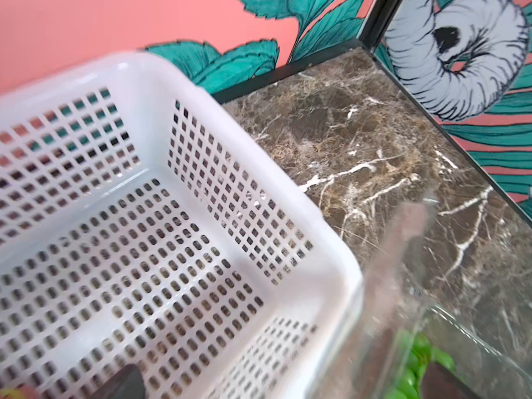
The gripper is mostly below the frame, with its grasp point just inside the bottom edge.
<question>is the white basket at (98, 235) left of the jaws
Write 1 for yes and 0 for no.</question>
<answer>1</answer>
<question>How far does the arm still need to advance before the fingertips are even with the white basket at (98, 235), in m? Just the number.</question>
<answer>0.17</answer>
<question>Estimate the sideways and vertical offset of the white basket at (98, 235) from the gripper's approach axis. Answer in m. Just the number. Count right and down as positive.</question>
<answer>-0.17, 0.05</answer>
